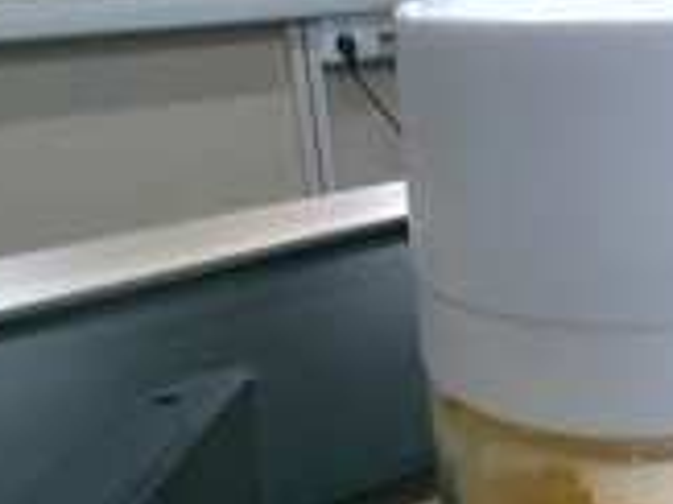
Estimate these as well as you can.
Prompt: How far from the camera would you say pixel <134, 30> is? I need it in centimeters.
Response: 143.5

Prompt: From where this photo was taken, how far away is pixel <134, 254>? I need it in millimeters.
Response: 440

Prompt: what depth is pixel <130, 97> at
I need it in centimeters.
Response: 145.4

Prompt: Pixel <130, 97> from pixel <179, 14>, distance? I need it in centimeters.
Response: 14.2

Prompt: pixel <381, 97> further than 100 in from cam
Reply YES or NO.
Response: NO.

